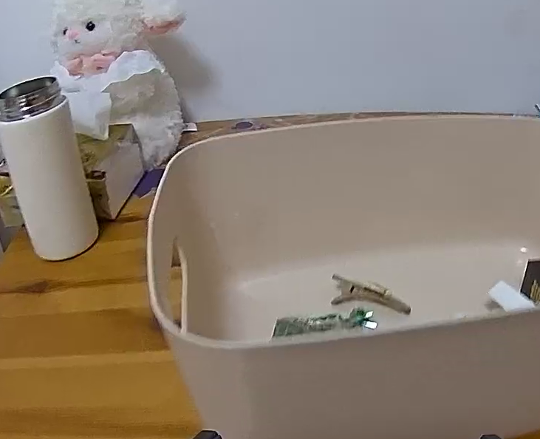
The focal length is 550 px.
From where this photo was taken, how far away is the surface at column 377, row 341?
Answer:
~20.1 cm.
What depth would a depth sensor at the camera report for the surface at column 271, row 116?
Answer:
~72.2 cm.
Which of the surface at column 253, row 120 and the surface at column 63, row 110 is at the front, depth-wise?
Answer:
The surface at column 63, row 110.
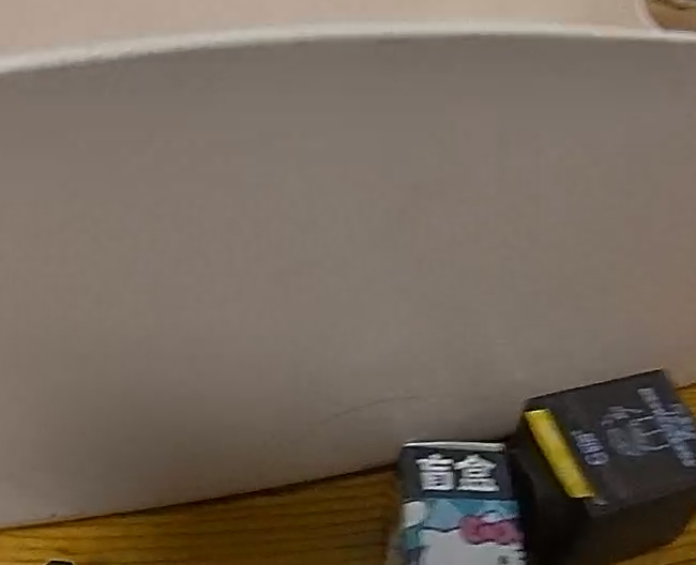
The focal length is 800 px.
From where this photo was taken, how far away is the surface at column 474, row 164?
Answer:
~11.2 cm.
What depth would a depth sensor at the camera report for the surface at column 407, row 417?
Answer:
~16.2 cm.
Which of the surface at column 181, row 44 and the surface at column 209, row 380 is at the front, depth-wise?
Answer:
The surface at column 181, row 44.
